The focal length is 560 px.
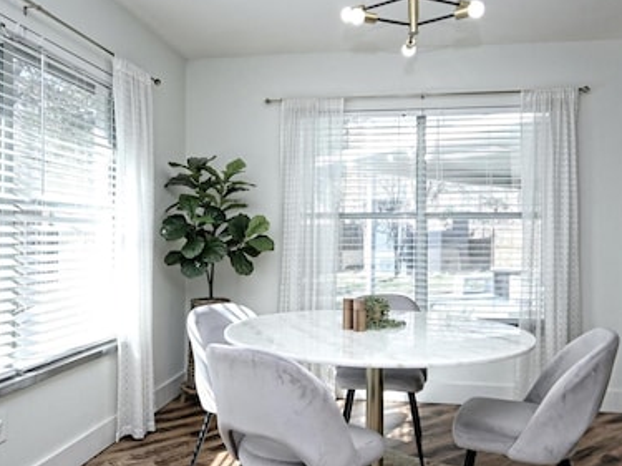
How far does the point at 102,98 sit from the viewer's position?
3.24m

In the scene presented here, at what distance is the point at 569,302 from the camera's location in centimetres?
385

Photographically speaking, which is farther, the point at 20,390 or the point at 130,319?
the point at 130,319

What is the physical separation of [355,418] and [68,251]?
2092mm

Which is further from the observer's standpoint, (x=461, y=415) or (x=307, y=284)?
(x=307, y=284)

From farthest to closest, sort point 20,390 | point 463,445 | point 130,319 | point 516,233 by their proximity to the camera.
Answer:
point 516,233
point 130,319
point 20,390
point 463,445

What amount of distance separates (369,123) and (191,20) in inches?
56.7

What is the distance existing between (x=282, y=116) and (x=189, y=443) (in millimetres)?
2374

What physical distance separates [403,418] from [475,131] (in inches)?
82.9

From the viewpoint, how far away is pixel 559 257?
3.85m

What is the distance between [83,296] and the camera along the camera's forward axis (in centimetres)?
307

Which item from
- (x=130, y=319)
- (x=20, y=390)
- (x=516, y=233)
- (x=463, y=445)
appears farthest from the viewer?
(x=516, y=233)

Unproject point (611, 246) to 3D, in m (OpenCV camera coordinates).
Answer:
(2.13, 0.09, 3.92)

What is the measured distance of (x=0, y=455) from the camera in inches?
95.1

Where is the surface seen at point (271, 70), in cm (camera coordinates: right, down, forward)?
(-30, -125, 437)

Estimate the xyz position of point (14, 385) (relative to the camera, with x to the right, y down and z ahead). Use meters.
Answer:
(-1.28, 0.66, 2.46)

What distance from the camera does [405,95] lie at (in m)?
4.14

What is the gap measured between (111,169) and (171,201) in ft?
2.89

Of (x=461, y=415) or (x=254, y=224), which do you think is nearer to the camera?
(x=461, y=415)

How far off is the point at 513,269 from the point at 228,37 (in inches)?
103

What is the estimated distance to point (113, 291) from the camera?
3306mm

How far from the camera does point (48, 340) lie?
2.77 meters

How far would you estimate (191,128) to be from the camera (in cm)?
448
